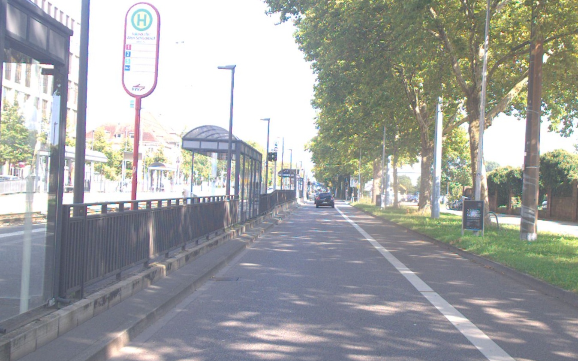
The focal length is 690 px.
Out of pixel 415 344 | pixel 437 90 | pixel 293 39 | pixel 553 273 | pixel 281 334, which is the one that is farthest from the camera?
pixel 293 39

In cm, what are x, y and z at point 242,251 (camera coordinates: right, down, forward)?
(-116, 166, 1719)

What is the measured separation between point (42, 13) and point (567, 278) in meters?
8.62

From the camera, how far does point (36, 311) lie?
21.4 ft

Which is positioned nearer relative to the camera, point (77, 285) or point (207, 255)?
point (77, 285)

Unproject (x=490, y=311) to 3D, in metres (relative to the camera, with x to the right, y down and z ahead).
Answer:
(2.65, 1.64, 9.01)

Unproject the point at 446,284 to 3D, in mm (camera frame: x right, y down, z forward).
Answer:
(2683, 1698, 11719)

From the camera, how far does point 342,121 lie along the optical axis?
195 ft

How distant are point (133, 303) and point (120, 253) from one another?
0.60 m

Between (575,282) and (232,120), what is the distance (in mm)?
12383

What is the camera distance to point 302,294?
10514 millimetres

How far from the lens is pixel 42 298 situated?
262 inches

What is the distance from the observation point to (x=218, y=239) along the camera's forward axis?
1688cm

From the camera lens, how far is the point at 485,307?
9.24 meters

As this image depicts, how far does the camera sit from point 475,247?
16.9 metres

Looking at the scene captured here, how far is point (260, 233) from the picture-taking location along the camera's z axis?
2349cm

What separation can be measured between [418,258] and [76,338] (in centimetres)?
1120

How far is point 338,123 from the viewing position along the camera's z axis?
193 ft

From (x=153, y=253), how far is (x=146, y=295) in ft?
4.22

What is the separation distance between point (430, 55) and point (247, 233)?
14.1 metres

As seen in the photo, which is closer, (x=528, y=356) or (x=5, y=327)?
(x=5, y=327)

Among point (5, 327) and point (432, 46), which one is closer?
point (5, 327)

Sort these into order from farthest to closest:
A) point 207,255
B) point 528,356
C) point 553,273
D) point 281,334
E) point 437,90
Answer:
point 437,90 → point 207,255 → point 553,273 → point 281,334 → point 528,356
